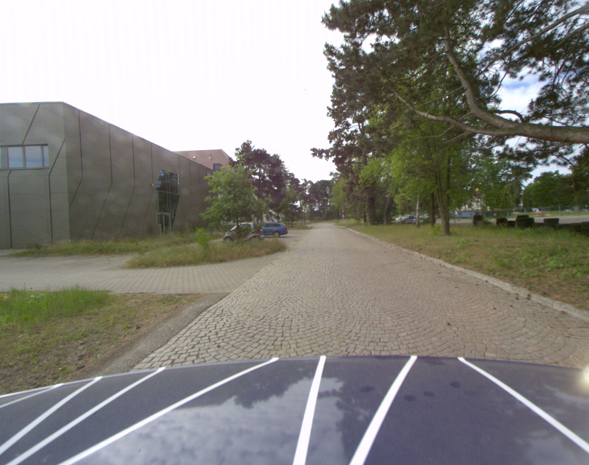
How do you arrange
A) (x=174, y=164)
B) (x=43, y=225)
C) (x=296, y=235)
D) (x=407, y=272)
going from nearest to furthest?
1. (x=407, y=272)
2. (x=43, y=225)
3. (x=296, y=235)
4. (x=174, y=164)

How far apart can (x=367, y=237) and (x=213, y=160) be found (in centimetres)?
5116

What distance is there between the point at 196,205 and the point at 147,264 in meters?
29.7

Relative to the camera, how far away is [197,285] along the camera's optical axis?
25.7ft

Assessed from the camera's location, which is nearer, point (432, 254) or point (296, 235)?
point (432, 254)

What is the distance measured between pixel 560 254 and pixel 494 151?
6.55 meters

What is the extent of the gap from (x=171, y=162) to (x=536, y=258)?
3430 centimetres

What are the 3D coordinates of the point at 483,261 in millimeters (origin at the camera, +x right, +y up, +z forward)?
(5648, -878, 7396)

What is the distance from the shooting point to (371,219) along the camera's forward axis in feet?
104

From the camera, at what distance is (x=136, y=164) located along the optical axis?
26919mm

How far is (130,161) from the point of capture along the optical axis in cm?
2623

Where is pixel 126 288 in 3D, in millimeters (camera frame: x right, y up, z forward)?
(-4445, -1494, 7919)

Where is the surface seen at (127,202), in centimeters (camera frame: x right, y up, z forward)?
(-1461, 273, 2571)

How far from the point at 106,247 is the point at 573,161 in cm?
2299

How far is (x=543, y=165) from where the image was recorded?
34.6 feet

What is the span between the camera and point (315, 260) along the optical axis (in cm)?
1097

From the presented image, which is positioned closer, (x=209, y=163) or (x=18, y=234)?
(x=18, y=234)

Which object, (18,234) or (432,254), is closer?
(432,254)

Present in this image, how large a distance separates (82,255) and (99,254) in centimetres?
86

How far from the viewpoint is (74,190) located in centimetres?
2065

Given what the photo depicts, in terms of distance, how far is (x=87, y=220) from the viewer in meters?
21.7

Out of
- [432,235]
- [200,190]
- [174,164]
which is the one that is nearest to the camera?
[432,235]

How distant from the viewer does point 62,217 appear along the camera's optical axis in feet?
66.6
